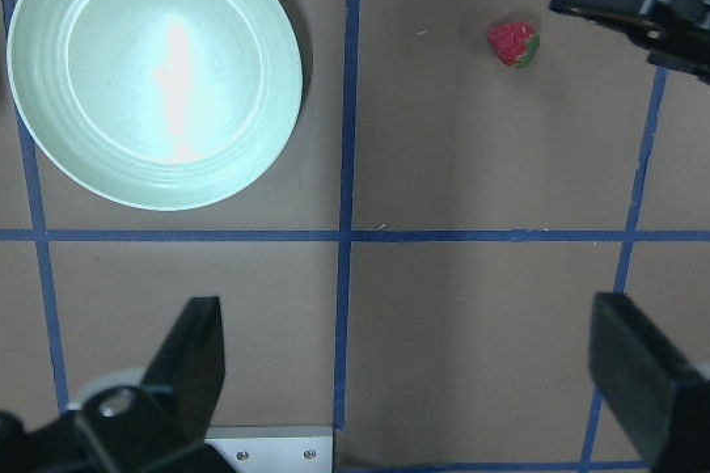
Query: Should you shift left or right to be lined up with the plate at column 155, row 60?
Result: left
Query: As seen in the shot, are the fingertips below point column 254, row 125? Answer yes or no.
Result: yes
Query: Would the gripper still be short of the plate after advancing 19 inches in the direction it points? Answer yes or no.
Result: no
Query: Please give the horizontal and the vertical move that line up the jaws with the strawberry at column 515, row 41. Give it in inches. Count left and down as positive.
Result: (-3.5, -2.4)
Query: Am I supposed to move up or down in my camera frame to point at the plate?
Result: up
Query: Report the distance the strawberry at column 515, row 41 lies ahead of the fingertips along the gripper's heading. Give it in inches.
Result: 11.4
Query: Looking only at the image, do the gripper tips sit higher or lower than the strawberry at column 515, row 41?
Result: lower
